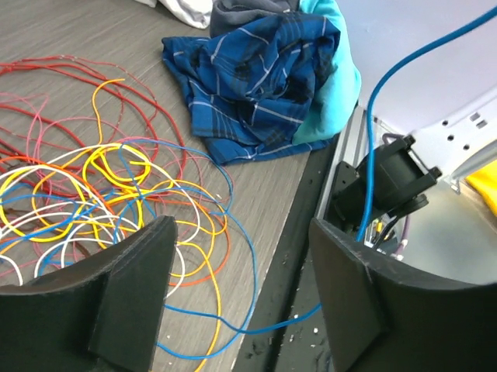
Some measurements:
> How much lateral travel brings the tool tip in line with the teal cloth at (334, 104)? In centimetres, please. Roughly is fine.
13 to the right
> How far should the end effector advance along its axis to be level with the teal cloth? In centimetres, please. Roughly is fine.
30
> whats the distance gripper tips -> the plaid shirt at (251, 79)
In centimetres, please. Roughly is fine.
32
